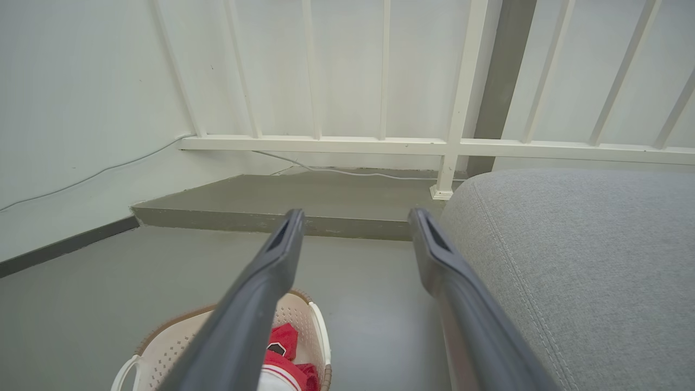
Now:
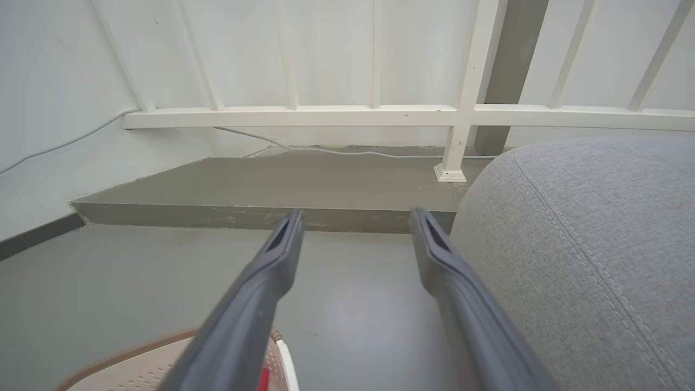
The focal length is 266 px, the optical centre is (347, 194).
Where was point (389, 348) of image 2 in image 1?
[388, 324]
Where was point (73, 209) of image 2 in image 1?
[131, 213]
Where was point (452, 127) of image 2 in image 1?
[443, 156]
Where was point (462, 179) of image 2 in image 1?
[450, 198]
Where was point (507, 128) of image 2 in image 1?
[492, 158]
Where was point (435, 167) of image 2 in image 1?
[431, 187]
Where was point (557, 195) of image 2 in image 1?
[491, 204]
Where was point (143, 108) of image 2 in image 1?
[198, 134]
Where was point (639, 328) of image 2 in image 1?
[515, 269]
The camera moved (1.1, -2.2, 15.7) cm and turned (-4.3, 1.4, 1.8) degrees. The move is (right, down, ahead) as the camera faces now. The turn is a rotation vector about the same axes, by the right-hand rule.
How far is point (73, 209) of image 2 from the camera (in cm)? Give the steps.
Same point in image 1: (131, 213)
Lens distortion: too large to triangulate
Estimated depth ≈ 69.8 cm
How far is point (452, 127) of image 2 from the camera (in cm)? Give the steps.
Same point in image 1: (443, 156)
Lens distortion: small
With the camera's turn undone = (443, 156) rotated by (4.3, -1.4, -1.8) degrees = (435, 133)
Parallax in x = 435 - 452 = -17 px
Pixels from centre = 435 - 347 = 88 px
Depth = (focal length × move right - pixels from centre × move ahead) / parallax = (266 × 1.1 - 88 × 15.7) / (-17) = (292.6 - 1381.6) / (-17) = -1089 / (-17) = 64.1 cm
